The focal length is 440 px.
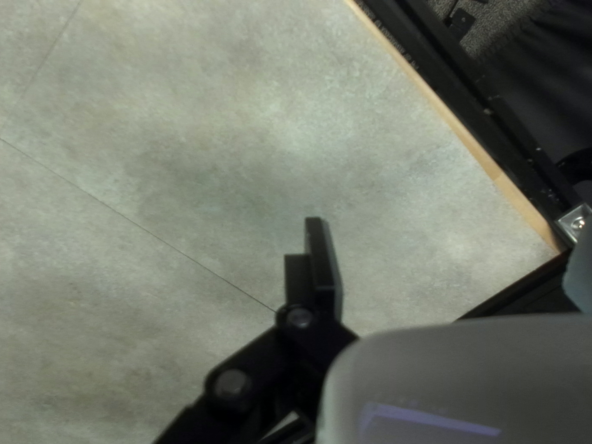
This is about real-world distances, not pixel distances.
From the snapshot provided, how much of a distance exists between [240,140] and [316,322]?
0.151 meters

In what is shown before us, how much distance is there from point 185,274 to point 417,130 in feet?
0.549

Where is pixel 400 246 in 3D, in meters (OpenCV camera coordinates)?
(0.065, 0.015, 0.278)

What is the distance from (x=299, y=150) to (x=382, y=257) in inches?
3.64

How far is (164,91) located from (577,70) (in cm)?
90.3

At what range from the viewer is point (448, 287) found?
0.299m

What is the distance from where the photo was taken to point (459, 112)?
23.6cm

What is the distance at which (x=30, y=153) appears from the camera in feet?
0.773

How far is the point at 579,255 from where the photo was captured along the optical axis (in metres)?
0.149

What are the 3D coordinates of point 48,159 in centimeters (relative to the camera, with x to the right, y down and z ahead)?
(-13.4, -3.4, 23.8)

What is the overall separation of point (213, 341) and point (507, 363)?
0.275 metres

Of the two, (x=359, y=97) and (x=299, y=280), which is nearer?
(x=299, y=280)

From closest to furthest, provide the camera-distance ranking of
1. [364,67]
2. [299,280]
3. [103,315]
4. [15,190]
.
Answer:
1. [299,280]
2. [364,67]
3. [15,190]
4. [103,315]

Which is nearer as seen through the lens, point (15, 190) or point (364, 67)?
point (364, 67)

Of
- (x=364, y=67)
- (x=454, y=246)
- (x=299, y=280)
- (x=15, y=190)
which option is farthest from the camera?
(x=454, y=246)

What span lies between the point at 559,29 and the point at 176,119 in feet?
3.255

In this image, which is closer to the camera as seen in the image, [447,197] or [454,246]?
[447,197]

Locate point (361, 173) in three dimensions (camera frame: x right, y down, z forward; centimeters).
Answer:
(3.6, -2.7, 24.9)

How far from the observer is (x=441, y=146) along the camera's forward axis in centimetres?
24.1

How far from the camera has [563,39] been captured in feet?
2.987

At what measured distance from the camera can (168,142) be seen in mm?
234

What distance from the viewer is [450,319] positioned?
0.316 metres

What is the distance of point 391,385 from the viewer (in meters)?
0.072
